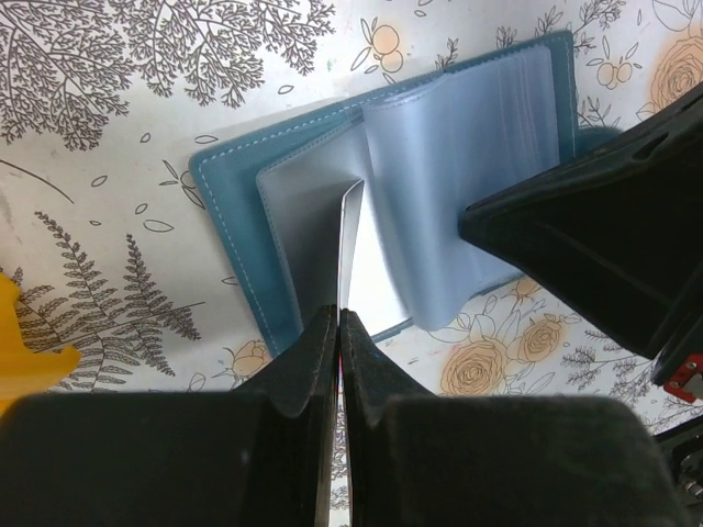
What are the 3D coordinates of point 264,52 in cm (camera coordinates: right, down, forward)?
(-2.7, -7.3, 14.5)

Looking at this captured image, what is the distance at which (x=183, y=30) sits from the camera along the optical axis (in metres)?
0.136

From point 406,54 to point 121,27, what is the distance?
0.317ft

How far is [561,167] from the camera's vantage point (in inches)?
5.72

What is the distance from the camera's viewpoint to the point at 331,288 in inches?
6.98

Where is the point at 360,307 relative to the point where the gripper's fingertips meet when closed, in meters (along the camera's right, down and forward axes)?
(0.010, 0.000, 0.041)

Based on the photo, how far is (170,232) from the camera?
0.514 ft

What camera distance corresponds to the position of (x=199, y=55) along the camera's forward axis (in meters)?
0.140

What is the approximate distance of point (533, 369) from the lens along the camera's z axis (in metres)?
0.239

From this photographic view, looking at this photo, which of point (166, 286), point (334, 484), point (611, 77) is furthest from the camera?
point (611, 77)

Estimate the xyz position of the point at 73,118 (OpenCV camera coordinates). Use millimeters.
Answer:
(-86, -47, 136)

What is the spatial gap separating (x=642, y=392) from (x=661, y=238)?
21.5cm

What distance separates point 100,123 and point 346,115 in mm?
83

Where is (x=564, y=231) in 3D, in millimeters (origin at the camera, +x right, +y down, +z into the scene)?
(72, -12, 140)

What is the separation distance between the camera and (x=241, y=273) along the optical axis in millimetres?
169

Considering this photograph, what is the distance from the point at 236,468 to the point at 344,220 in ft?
0.446

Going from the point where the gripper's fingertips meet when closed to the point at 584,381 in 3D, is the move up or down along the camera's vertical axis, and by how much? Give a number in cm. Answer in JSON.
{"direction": "down", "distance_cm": 5.1}

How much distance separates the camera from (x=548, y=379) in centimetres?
24.7

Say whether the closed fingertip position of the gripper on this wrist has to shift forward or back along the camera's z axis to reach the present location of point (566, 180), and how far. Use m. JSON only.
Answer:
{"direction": "back", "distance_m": 0.018}

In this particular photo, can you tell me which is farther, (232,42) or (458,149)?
(458,149)

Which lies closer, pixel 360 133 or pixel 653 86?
pixel 360 133

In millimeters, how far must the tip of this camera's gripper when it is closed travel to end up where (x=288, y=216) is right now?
44

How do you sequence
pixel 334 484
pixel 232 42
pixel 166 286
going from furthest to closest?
pixel 166 286, pixel 232 42, pixel 334 484

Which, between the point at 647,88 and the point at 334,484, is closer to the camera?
the point at 334,484

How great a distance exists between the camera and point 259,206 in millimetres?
161

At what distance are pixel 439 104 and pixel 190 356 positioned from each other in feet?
0.454

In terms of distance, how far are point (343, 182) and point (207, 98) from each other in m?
0.056
